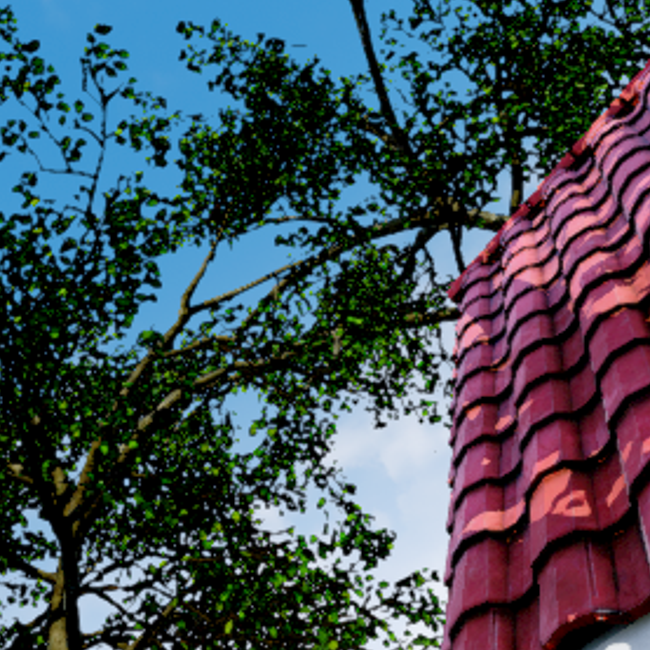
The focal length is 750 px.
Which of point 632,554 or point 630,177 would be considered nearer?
point 632,554

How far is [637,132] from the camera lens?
233 inches

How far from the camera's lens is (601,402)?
4.00m

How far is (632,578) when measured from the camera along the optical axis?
10.0ft

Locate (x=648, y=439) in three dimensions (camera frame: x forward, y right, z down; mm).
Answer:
(3286, 1234, 422)

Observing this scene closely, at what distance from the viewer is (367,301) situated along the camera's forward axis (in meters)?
20.1

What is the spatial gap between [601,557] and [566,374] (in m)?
1.43

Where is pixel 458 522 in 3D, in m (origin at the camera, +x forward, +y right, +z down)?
(4.33, 0.67, 1.02)

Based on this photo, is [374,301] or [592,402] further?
[374,301]

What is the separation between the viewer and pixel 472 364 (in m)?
5.63

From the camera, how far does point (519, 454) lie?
14.3ft

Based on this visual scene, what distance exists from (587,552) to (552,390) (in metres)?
1.25

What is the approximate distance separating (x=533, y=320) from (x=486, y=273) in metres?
1.89

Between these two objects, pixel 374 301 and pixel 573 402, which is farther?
pixel 374 301

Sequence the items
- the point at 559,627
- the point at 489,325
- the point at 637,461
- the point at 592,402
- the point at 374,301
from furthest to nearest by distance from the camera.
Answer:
the point at 374,301
the point at 489,325
the point at 592,402
the point at 637,461
the point at 559,627

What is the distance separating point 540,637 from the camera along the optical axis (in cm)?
315

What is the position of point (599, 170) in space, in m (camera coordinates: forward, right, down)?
(6.03, 2.01, -1.22)

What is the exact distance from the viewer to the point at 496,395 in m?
5.12

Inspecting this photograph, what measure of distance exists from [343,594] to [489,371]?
7.74 m

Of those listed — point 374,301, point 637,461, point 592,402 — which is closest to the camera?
point 637,461

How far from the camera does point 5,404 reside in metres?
8.52

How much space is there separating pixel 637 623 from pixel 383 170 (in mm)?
18134

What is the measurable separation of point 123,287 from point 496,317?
12.5 ft
